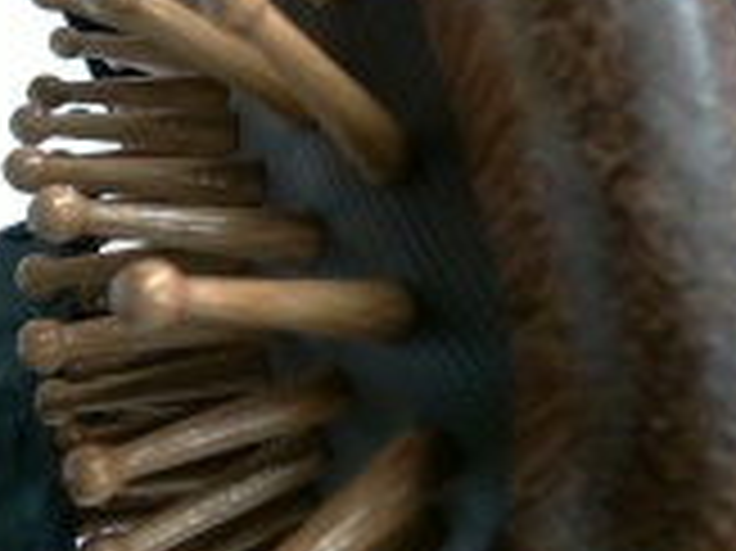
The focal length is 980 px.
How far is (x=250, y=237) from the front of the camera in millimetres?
81

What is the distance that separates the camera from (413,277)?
0.241 feet

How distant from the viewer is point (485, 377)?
2.68 inches

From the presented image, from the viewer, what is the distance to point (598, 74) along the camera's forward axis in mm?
54

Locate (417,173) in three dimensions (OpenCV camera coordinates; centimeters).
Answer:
(0.3, -0.7, 7.3)

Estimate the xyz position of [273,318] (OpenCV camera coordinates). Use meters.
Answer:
(-0.007, 0.003, 0.070)

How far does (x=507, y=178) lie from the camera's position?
0.057 meters

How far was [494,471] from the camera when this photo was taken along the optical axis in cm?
6.8

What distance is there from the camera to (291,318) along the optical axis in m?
0.071

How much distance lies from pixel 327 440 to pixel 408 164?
0.027 metres

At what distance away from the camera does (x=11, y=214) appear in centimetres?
42.6

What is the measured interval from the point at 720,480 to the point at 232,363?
0.047 metres

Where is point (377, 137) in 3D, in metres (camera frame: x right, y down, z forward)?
(0.000, -0.010, 0.072)

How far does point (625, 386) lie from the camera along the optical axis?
5.5cm

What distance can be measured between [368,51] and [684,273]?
34 millimetres
